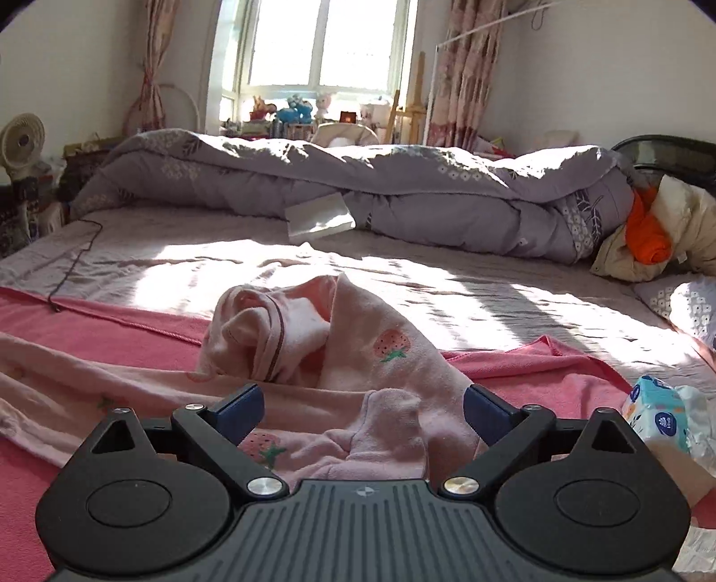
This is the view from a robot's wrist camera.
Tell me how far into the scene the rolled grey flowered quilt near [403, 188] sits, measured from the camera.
Around 0.756 m
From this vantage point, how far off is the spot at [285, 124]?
Around 2.498 m
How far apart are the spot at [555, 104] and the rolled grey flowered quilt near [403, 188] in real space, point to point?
Around 1.516 m
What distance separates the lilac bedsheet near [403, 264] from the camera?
Around 0.603 m
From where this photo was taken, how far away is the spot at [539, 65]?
Around 1.501 m
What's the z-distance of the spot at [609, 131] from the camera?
Around 1.048 m
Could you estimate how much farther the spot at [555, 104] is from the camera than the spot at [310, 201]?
Around 0.710 m
